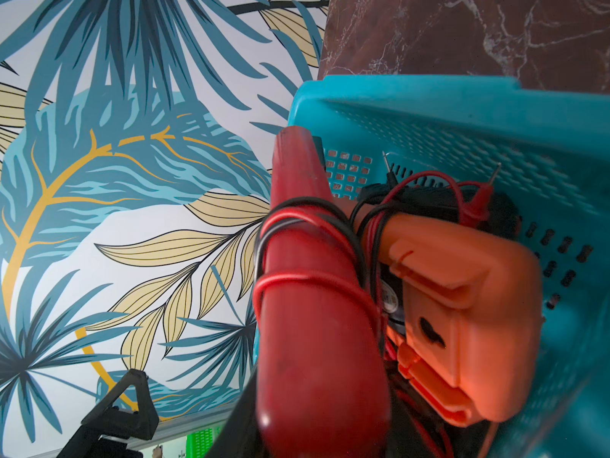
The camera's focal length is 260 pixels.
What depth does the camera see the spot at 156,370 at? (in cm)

~61.5 cm

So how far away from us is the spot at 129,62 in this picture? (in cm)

~39.5 cm

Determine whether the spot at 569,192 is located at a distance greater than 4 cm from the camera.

yes

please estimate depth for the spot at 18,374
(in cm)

~50.5 cm

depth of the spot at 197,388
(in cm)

~68.3 cm

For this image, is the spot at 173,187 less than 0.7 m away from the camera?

yes

